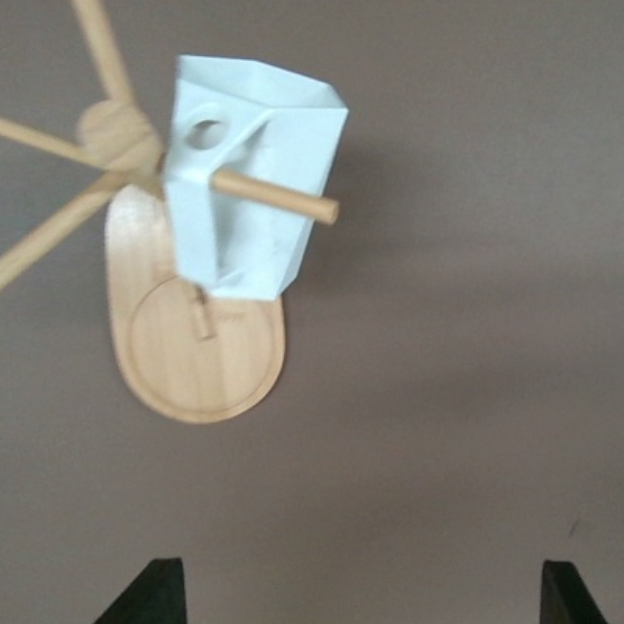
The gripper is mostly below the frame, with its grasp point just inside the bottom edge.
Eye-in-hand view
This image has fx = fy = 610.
| the rack near column 195, row 339 z-depth | 506 mm |
| the cup near column 295, row 147 z-depth | 283 mm |
| TCP line-up move for the rack near column 195, row 339 | 162 mm to the left; 57 mm up |
| up/down move to align with the cup near column 295, row 147 (tool frame) | 155 mm up |
| the cup near column 295, row 147 lateral position vs fingertips | 39 mm to the left |
